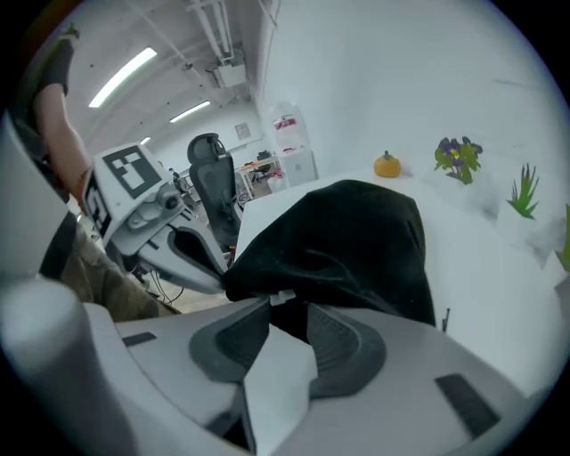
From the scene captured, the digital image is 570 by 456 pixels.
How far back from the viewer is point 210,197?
0.768 metres

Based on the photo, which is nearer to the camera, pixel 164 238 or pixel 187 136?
pixel 164 238

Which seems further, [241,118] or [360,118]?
[241,118]

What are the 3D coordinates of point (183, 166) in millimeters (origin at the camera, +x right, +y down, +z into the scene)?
(-3833, -2368, 4045)

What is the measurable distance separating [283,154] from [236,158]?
162.19 inches

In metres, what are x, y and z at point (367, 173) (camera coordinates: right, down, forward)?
(0.325, -0.228, 0.466)

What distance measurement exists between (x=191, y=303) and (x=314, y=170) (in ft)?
6.280

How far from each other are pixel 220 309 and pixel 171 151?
20.729ft

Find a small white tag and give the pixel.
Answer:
(280, 297)

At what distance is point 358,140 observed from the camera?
1.825ft

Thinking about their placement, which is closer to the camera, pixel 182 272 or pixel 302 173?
pixel 182 272

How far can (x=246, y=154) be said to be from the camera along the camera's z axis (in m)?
4.393

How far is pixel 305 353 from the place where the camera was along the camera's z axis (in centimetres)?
10.8

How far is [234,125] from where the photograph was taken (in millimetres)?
3817

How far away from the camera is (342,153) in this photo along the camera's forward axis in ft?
2.419

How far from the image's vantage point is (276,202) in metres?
0.438

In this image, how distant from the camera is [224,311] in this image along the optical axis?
0.073 m

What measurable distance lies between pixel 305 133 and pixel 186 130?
516.1 centimetres
